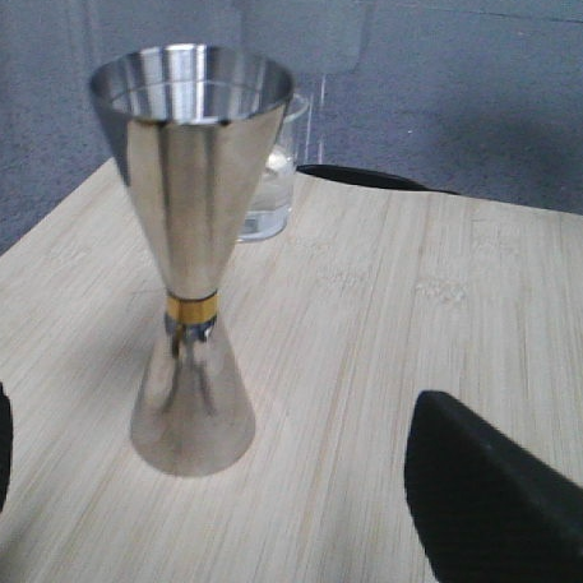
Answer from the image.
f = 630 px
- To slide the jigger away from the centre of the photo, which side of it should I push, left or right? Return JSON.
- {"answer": "right"}
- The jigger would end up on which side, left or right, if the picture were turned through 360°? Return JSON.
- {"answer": "left"}
